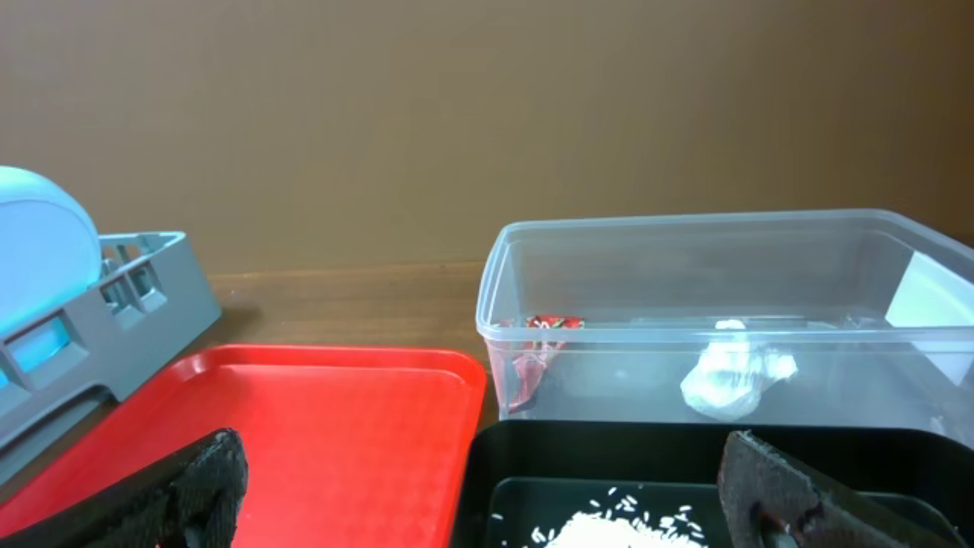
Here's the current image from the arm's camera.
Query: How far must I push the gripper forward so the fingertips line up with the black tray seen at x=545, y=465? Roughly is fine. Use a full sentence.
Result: The black tray lies ahead of the gripper tips, along the gripper axis, by 16 cm.
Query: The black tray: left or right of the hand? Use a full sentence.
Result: To line up with the black tray, the gripper must shift right.
